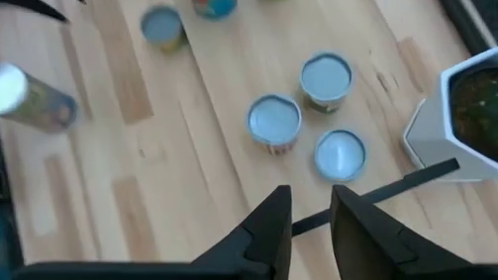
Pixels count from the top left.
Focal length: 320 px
### Taking max over x of the image's centre point and the white hexagonal pot at column 432, row 143, which would be picked, the centre or the object?
The object

### If a printed copy of the photo were rotated by 180 degrees twice, where would the white hexagonal pot at column 432, row 143 be, left or right?
Right

